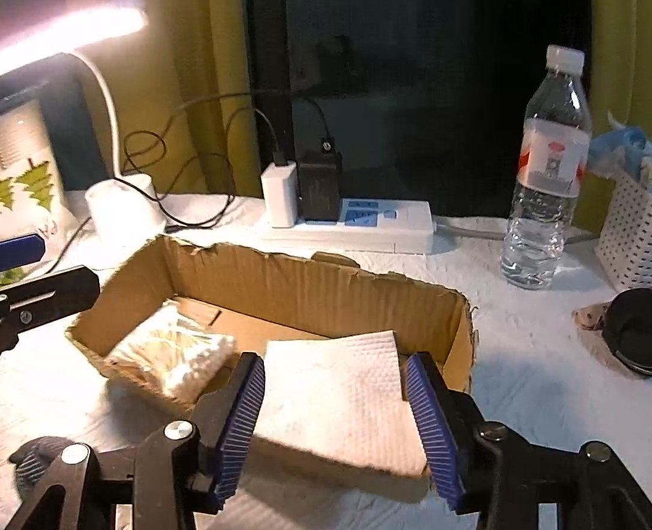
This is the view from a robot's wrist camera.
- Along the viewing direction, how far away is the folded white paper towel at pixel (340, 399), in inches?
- 9.3 inches
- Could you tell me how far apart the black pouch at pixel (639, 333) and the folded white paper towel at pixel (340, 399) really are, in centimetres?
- 24.8 centimetres
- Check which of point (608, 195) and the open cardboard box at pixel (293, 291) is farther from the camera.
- Point (608, 195)
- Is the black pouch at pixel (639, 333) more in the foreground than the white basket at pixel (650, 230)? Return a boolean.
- True
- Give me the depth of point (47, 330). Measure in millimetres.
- 300 millimetres
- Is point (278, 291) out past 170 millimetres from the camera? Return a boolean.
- True
